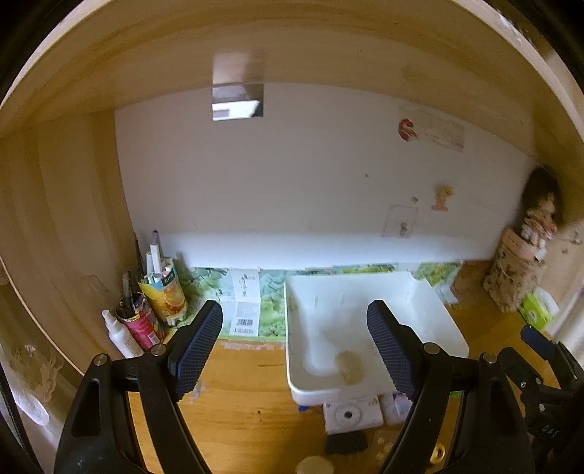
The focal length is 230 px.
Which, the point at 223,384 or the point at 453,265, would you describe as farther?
the point at 453,265

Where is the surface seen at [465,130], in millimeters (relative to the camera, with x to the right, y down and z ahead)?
(353, -233, 311)

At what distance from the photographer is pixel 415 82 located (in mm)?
273

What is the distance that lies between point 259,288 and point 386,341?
0.42m

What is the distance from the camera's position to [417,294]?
459mm

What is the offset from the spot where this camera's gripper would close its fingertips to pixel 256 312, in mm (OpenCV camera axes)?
(-78, 116, 345)

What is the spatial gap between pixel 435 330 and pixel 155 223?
619 millimetres

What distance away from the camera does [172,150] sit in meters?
0.33

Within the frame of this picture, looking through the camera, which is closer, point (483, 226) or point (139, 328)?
point (139, 328)

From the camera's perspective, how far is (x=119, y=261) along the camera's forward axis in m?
0.34

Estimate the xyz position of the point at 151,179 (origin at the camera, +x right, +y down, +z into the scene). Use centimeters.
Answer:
(-26.4, -12.1, 34.7)

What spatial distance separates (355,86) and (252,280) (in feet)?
1.39

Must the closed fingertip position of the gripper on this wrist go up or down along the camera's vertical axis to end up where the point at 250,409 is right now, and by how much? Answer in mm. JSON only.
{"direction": "down", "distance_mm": 232}

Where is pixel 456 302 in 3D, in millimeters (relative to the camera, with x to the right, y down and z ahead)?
(450, 160, 481)

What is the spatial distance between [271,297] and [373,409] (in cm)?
32.2

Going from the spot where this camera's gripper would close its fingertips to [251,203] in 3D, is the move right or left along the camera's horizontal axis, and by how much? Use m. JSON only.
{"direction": "left", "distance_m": 0.072}

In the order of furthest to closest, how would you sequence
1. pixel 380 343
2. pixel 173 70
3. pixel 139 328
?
1. pixel 139 328
2. pixel 173 70
3. pixel 380 343

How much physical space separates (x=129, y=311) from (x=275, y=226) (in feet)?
1.02

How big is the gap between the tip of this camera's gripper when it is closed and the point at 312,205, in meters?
0.28

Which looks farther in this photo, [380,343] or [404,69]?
[404,69]

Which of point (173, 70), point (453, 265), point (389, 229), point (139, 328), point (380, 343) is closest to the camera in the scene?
point (380, 343)

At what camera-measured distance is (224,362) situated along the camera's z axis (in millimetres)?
360

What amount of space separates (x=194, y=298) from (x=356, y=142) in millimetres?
480

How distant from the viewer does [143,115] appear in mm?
283

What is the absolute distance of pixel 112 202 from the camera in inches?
12.44

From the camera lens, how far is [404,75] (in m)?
0.27

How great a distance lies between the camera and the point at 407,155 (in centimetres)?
34.7
